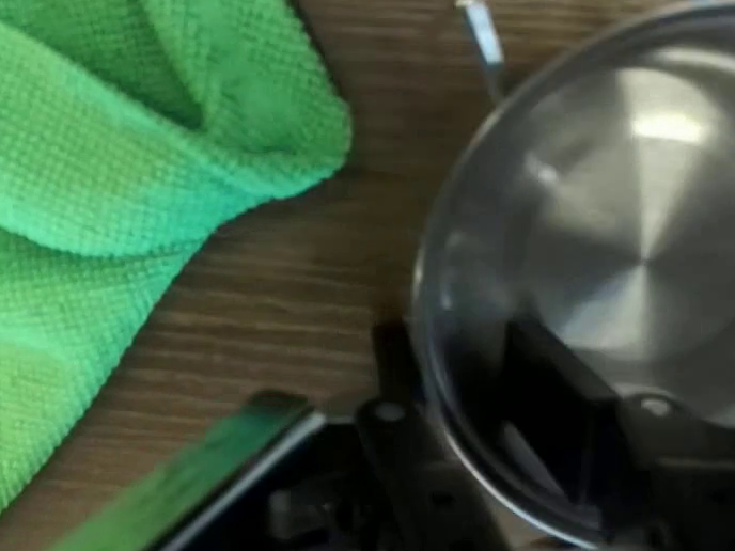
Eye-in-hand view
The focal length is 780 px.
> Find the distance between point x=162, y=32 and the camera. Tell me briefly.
That's 14.2 centimeters.
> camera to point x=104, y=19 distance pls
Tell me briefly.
Estimated at 15.4 centimeters.
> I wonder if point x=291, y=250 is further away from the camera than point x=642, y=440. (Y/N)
Y
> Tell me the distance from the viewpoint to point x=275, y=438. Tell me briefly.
Approximately 11.5 centimeters.
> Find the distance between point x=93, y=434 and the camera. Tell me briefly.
Somewhere near 18.0 centimeters.
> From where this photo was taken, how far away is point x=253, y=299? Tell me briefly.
Estimated at 17.1 centimeters.
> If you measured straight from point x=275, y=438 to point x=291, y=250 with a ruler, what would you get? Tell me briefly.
The distance is about 6.1 centimeters.
